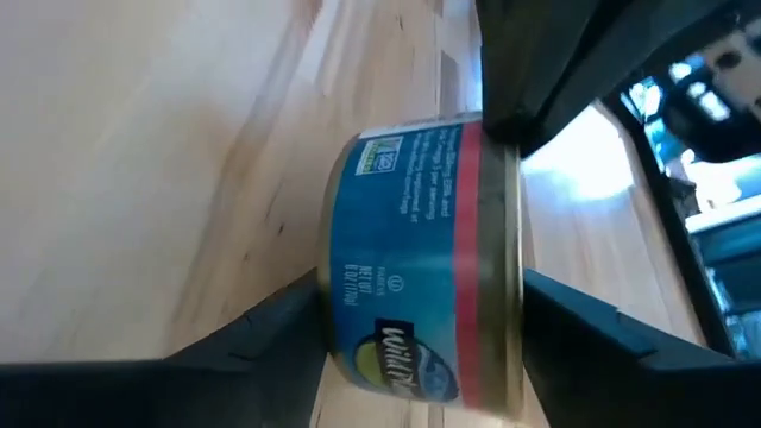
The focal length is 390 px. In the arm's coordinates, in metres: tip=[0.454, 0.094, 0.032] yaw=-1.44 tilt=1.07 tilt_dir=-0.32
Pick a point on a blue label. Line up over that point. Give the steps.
Blue label: at (392, 231)
Spot straight below the gripper: (345, 314)
Error right in the image ≈ -0.027 m (as if seen from straight overhead; perspective puts the point's pixel right of the landing spot)
Error up in the image ≈ -0.001 m
Image right, in the arm's axes = (cos(yaw), sin(yaw)) = (cos(-1.44), sin(-1.44)) = (0.130, -0.991)
Image up, in the arm's axes = (-sin(yaw), cos(yaw)) = (0.991, 0.130)
Move = error right * image right + error up * image up = -0.027 * (0.130, -0.991) + (-0.001) * (0.991, 0.130) = (-0.005, 0.027) m
Goal = tip + move = (0.454, 0.094) + (-0.005, 0.027) = (0.449, 0.121) m
Length of the move = sqrt((-0.005)^2 + 0.027^2) = 0.027 m
Lined up already (within 0.02 m)? 0.027 >= 0.02, so no
